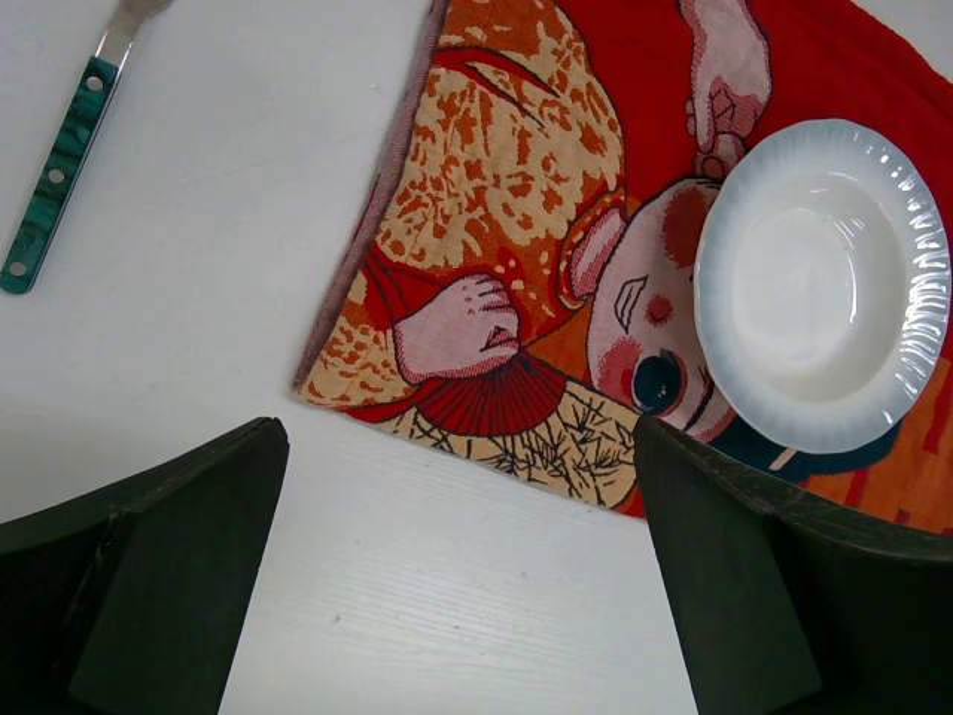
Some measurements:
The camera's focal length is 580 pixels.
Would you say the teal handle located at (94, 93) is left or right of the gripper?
For the teal handle located at (94, 93), it's left.
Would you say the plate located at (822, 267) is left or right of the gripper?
For the plate located at (822, 267), it's right.
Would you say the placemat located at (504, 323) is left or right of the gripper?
For the placemat located at (504, 323), it's right.
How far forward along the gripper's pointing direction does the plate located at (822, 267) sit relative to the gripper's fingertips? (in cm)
That'd be 21.8 centimetres.
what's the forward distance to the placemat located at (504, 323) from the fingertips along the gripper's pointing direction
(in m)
0.147 metres or so.
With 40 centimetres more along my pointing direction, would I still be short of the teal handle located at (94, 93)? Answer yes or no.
no
